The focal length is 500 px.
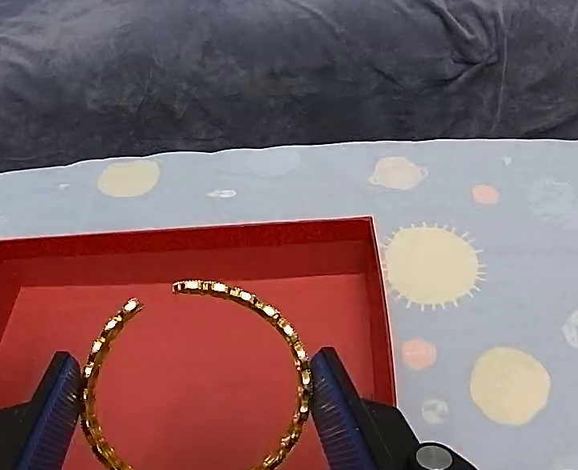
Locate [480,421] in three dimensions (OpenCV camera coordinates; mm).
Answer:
(102, 94, 233)

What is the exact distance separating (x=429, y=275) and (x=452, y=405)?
0.275 ft

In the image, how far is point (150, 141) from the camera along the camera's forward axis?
816 millimetres

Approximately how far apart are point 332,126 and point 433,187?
49.3 cm

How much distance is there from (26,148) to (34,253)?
63.0 centimetres

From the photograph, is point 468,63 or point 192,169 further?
point 468,63

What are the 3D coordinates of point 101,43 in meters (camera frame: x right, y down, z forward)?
(-0.293, -0.314, 0.727)

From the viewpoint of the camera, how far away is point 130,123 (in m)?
0.787

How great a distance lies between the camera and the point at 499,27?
0.691 meters

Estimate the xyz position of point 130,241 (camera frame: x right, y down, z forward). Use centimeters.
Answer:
(-9.1, 0.3, 27.7)

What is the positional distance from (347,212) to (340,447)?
9.89 inches

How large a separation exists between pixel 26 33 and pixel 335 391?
912 mm

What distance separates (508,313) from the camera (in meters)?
0.273

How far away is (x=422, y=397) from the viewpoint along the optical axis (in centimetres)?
24.5

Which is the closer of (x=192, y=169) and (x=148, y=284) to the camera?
(x=148, y=284)

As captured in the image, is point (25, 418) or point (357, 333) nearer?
point (25, 418)

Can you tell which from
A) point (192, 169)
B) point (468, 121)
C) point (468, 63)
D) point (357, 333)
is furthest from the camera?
point (468, 121)

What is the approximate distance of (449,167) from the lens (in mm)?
358

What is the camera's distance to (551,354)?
25.2 cm

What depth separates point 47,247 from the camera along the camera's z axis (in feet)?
0.922

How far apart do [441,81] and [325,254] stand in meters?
0.589

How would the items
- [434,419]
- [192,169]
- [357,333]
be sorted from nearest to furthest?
[434,419] → [357,333] → [192,169]

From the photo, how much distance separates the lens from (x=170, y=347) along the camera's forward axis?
274mm
